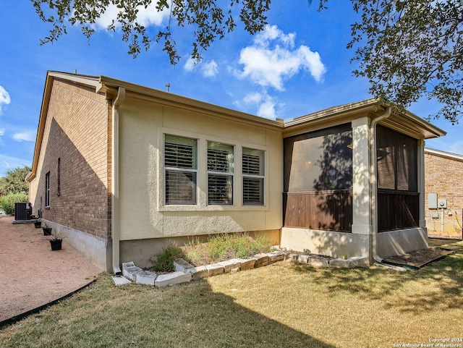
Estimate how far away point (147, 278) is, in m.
4.80
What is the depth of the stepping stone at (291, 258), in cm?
667.4
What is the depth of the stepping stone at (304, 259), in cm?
649.4
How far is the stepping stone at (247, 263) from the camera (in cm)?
587.7
